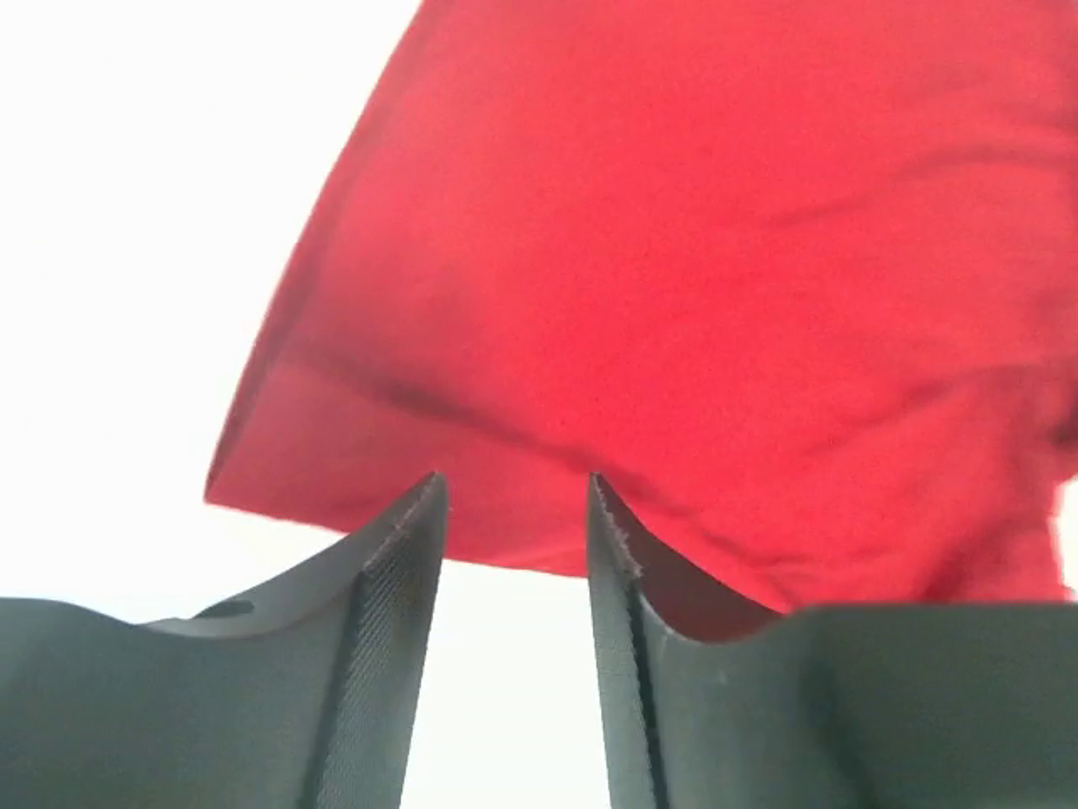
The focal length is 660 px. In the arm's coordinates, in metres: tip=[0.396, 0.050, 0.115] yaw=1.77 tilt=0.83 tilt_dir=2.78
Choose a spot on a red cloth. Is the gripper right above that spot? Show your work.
Red cloth: at (725, 253)
Going straight down, the gripper lands at: (383, 406)
Error right in the image ≈ 0.150 m
Error up in the image ≈ 0.054 m
Image right, in the arm's axes = (cos(yaw), sin(yaw)) = (cos(1.77), sin(1.77)) = (-0.198, 0.980)
Image up, in the arm's axes = (-sin(yaw), cos(yaw)) = (-0.980, -0.198)
Move = error right · image right + error up · image up = 0.150 · (-0.198, 0.980) + 0.054 · (-0.980, -0.198) = (-0.083, 0.136) m
Target = tip + move = (0.396, 0.050) + (-0.083, 0.136) = (0.313, 0.186) m
Length of the move = √((-0.083)² + 0.136²) = 0.159 m
Lined up (within 0.02 m)? 0.159 ≥ 0.02, so no
